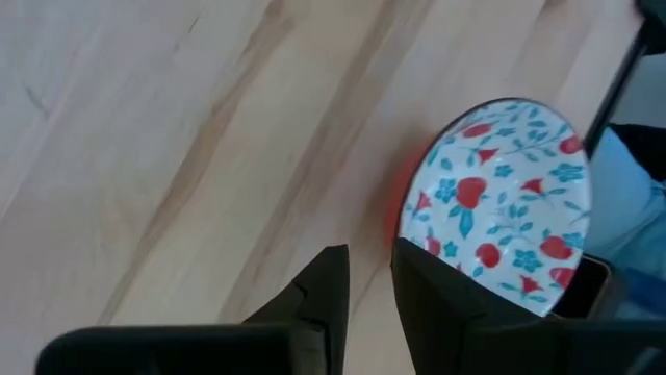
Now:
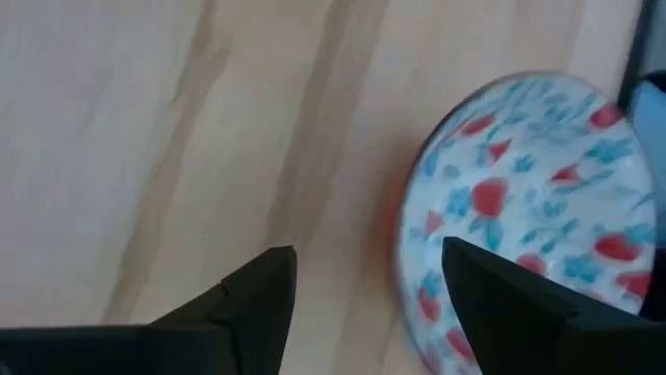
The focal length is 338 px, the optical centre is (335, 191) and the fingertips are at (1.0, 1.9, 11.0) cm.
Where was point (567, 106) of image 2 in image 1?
[545, 131]
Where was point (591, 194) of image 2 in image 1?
[547, 204]
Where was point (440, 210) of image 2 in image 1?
[430, 194]
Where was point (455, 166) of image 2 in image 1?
[450, 160]
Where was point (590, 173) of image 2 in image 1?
[549, 188]
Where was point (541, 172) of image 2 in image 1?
[514, 180]
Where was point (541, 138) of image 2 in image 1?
[521, 152]
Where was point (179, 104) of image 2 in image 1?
[247, 58]
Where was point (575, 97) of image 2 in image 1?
[553, 125]
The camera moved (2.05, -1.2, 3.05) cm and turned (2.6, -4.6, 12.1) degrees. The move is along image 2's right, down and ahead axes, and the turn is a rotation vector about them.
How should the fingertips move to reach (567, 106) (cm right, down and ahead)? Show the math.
In image 1: (545, 131)
Lens distortion: small
With the camera's turn undone = (545, 131) rotated by (-2.6, 4.6, -12.1) degrees = (565, 97)
Disparity in y = 97 - 106 = -9 px, too small to triangulate
Depth by eye ≈ 12.5 cm
Right of the camera = (x - centre x) · depth / focal length = (567 - 335) · 12.5 / 338 = 8.6 cm
Down from the camera = (y - centre y) · depth / focal length = (106 - 191) · 12.5 / 338 = -3.1 cm
Offset = (right, down, depth) - fingertips = (8.6, -3.1, 12.5) - (1.0, 1.9, 11.0) = (7.6, -5.0, 1.5) cm
Between the fingers? no
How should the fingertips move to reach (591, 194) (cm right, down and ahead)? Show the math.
In image 1: (547, 204)
Lens distortion: small
With the camera's turn undone = (547, 204) rotated by (-2.6, 4.6, -12.1) degrees = (586, 170)
Disparity in y = 170 - 194 = -24 px
Pixels from centre = 170 - 191 = -21 px
Depth = (focal length · move down - pixels from centre · move ahead) / disparity = (338 · (-1.2) - (-21) · 3.05) / (-24) = (-405.6 - (-64.05)) / (-24) = -341.55 / (-24) = 14.2 cm
Right of the camera = (x - centre x) · depth / focal length = (591 - 335) · 14.2 / 338 = 10.8 cm
Down from the camera = (y - centre y) · depth / focal length = (194 - 191) · 14.2 / 338 = 0.1 cm
Offset = (right, down, depth) - fingertips = (10.8, 0.1, 14.2) - (1.0, 1.9, 11.0) = (9.8, -1.8, 3.2) cm
Between the fingers? no
